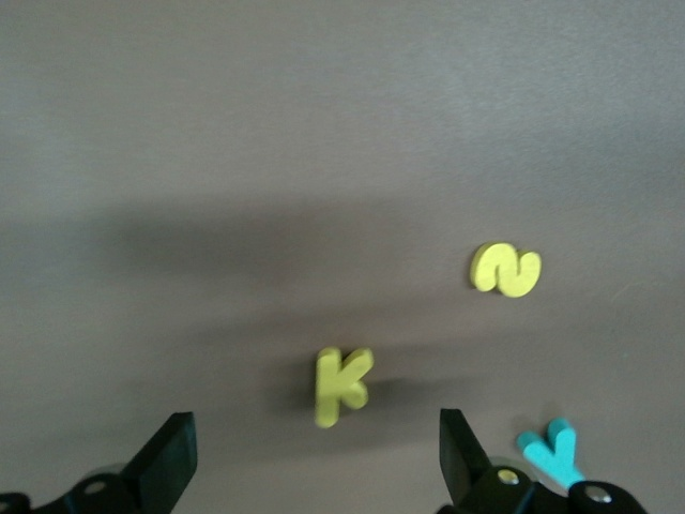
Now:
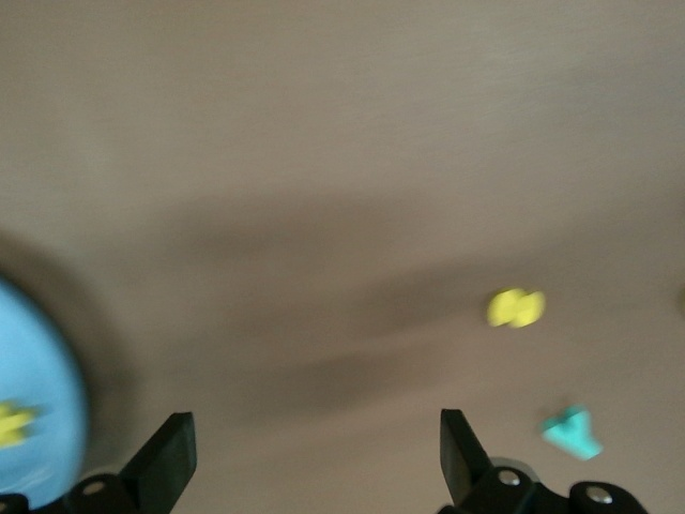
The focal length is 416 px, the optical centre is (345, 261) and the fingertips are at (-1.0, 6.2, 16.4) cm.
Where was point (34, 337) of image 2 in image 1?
out of view
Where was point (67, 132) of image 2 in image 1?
out of view
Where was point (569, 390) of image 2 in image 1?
[556, 397]
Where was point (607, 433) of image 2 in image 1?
[596, 461]
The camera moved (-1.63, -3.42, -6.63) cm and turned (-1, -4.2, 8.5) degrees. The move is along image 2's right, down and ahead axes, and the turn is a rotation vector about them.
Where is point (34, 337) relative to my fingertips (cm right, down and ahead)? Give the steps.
Match in image 1: out of view, so can't triangulate
Depth ≈ 22.9 cm
Right of the camera ≈ -17.3 cm
Down from the camera ≈ 4.2 cm
From the fingertips = (right, down, depth) - fingertips = (-17.3, 4.2, 22.9) - (-1.0, 6.2, 16.4) = (-16.3, -2.0, 6.5) cm
Between the fingers? no
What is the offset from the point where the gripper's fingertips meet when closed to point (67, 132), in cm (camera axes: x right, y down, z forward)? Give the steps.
Match in image 1: out of view, so can't triangulate
Depth ≈ 21.2 cm
Right of the camera ≈ -14.3 cm
Down from the camera ≈ -6.7 cm
From the fingertips = (right, down, depth) - fingertips = (-14.3, -6.7, 21.2) - (-1.0, 6.2, 16.4) = (-13.3, -12.9, 4.8) cm
Between the fingers? no
